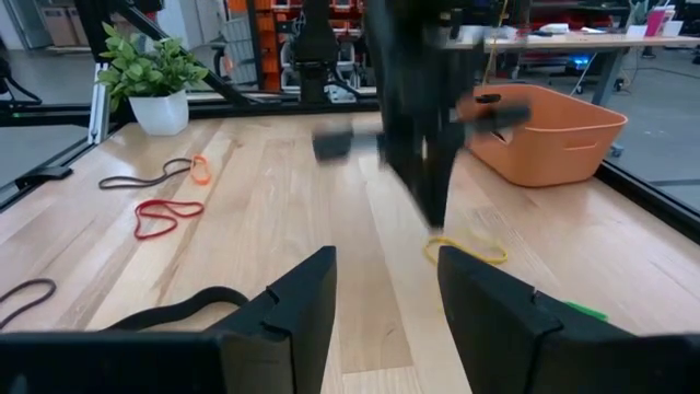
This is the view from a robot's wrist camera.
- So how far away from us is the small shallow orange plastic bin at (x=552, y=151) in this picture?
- 0.397 m.
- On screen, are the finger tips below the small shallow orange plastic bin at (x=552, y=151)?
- Yes.
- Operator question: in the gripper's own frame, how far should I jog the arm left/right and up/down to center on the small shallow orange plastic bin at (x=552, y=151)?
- Right by 0.215 m, down by 0.034 m.
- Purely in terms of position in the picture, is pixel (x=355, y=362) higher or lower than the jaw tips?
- Lower.
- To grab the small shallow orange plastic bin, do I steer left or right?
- Right.
